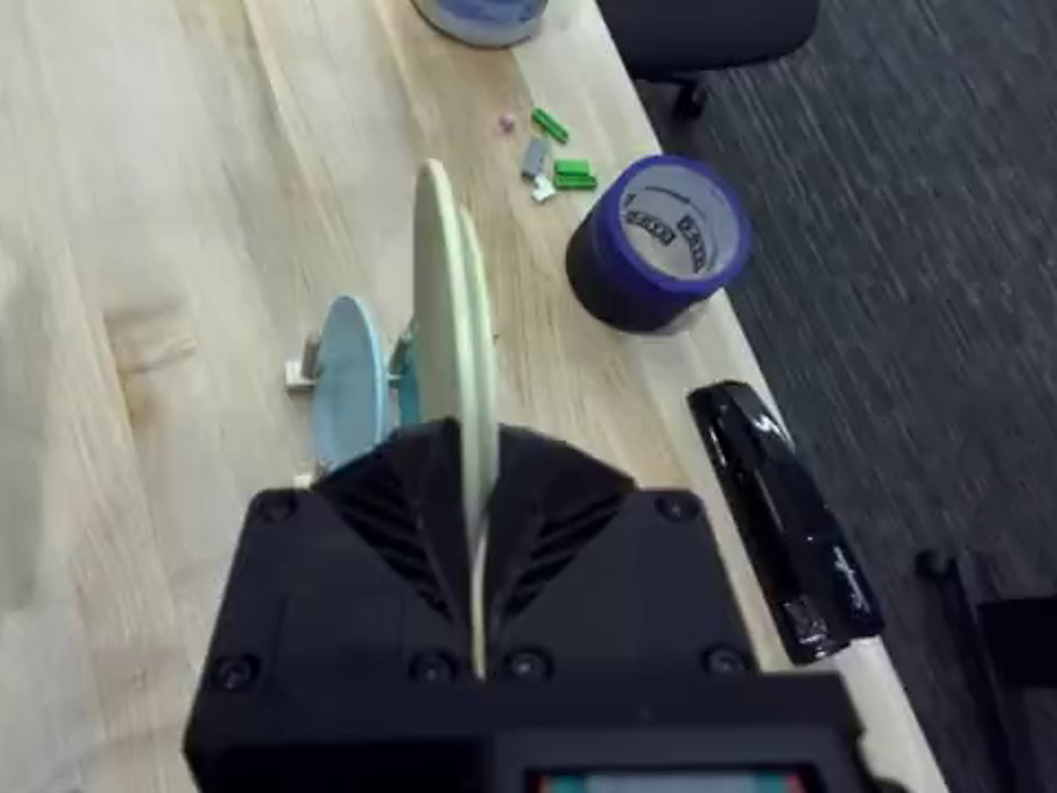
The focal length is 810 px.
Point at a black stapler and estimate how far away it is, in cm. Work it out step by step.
Location: (815, 584)
Edge pixels: (734, 382), (840, 648)
Size in pixels = √((840 − 734)² + (648 − 382)²) = 286 px
Physical size ≈ 17.0 cm
Distance = focal length × physical size / size in pixels = 810 × 17.0 / 286 = 48.1 cm
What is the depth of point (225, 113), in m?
0.53
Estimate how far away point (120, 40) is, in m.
0.53
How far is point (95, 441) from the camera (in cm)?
44.7
